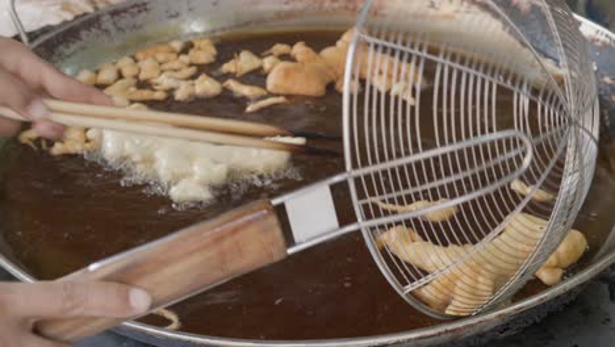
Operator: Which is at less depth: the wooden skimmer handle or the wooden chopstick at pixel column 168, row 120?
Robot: The wooden skimmer handle.
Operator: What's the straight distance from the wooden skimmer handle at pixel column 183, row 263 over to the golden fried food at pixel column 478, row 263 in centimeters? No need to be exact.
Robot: 26 centimetres.
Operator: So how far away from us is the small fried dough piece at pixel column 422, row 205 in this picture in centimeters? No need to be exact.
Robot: 86 centimetres.
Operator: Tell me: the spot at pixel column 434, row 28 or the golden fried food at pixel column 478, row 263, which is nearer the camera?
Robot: The golden fried food at pixel column 478, row 263.
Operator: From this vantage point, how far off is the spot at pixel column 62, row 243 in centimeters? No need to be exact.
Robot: 91 centimetres.
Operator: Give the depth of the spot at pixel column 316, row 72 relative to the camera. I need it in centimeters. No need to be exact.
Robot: 110 centimetres.
